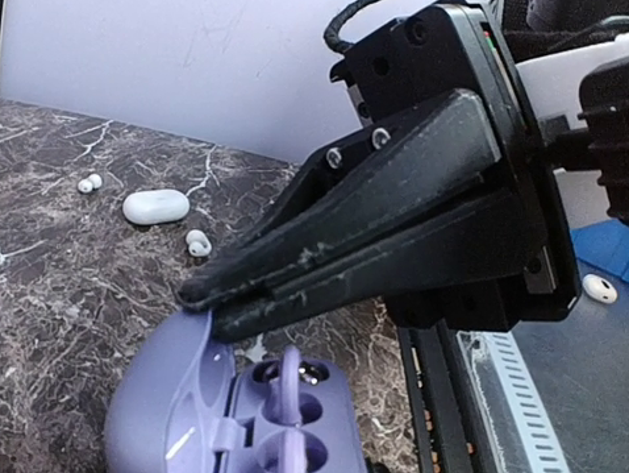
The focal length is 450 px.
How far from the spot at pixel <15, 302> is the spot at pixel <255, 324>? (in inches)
Approx. 10.5 in.
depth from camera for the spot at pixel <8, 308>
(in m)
Approx. 0.258 m.
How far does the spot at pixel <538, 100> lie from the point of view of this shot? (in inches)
Approx. 4.5 in.
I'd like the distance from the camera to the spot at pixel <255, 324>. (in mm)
Approx. 89 mm.
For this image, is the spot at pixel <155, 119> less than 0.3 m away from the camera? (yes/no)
No.
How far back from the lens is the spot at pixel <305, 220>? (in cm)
Approx. 9.1 cm.
